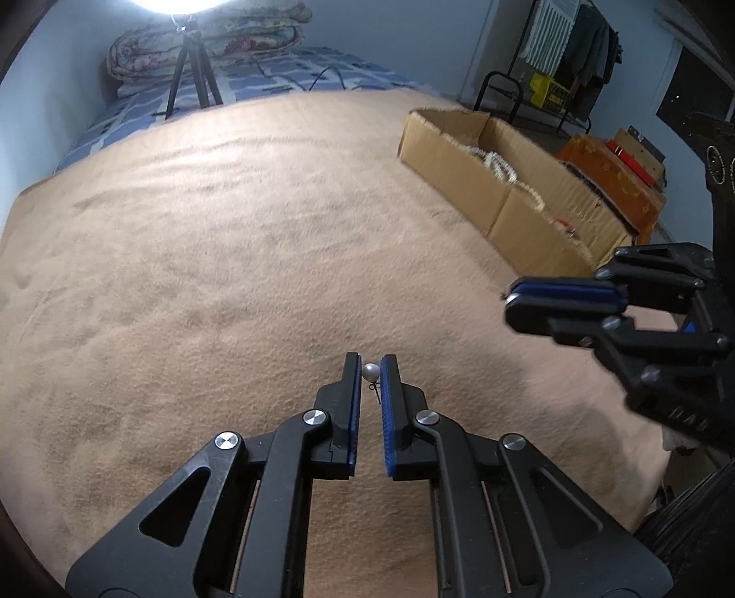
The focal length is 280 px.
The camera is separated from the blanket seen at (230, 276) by 18 cm.
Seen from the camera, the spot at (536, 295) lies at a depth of 10 cm.
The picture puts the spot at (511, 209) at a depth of 21 cm.
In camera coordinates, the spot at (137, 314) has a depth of 15 cm.
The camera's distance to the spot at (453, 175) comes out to 25 cm.
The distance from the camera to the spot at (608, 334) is 8 cm.
